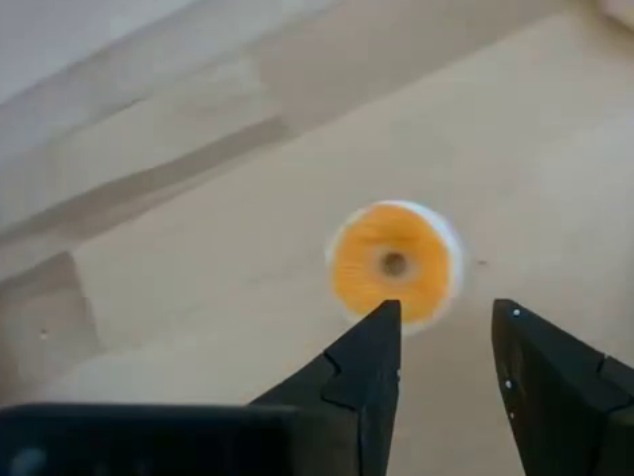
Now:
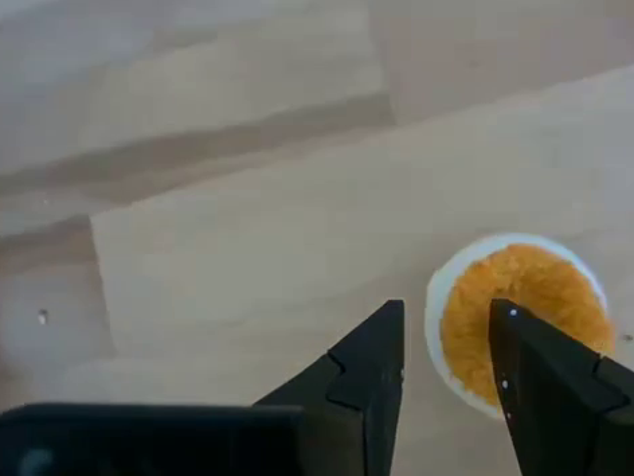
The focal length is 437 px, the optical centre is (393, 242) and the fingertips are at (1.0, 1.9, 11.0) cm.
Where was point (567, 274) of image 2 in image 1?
[417, 223]
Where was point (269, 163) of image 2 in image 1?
[200, 185]
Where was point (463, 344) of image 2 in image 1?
[358, 298]
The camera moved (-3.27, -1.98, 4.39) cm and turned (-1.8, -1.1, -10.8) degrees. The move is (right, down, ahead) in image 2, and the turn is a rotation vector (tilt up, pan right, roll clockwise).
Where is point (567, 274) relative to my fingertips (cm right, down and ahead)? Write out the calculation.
Same point in image 1: (417, 223)
Lens distortion: small
Without the rotation = (417, 223) rotated by (1.8, 1.1, 10.8) degrees = (430, 215)
Disparity in x = 430 - 567 = -137 px
Pixels from centre = 430 - 393 = 37 px
Depth = (focal length * move right - pixels from centre * move ahead) / disparity = (437 * (-3.27) - 37 * 4.39) / (-137) = (-1428.99 - 162.43) / (-137) = -1591.42 / (-137) = 11.6 cm
Right of the camera = (x - centre x) * depth / focal length = (567 - 393) * 11.6 / 437 = 4.6 cm
Down from the camera = (y - centre y) * depth / focal length = (274 - 242) * 11.6 / 437 = 0.8 cm
Offset = (right, down, depth) - fingertips = (4.6, 0.8, 11.6) - (1.0, 1.9, 11.0) = (3.6, -1.1, 0.6) cm
Between the fingers? maybe
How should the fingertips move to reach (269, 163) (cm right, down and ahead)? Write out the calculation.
Same point in image 1: (200, 185)
Lens distortion: small
Without the rotation = (200, 185) rotated by (1.8, 1.1, 10.8) degrees = (224, 137)
Disparity in x = 224 - 269 = -45 px
Pixels from centre = 224 - 393 = -169 px
Depth = (focal length * move right - pixels from centre * move ahead) / disparity = (437 * (-3.27) - (-169) * 4.39) / (-45) = (-1428.99 - (-741.91)) / (-45) = -687.08 / (-45) = 15.3 cm
Right of the camera = (x - centre x) * depth / focal length = (269 - 393) * 15.3 / 437 = -4.3 cm
Down from the camera = (y - centre y) * depth / focal length = (163 - 242) * 15.3 / 437 = -2.8 cm
Offset = (right, down, depth) - fingertips = (-4.3, -2.8, 15.3) - (1.0, 1.9, 11.0) = (-5.3, -4.7, 4.3) cm
Between the fingers? no
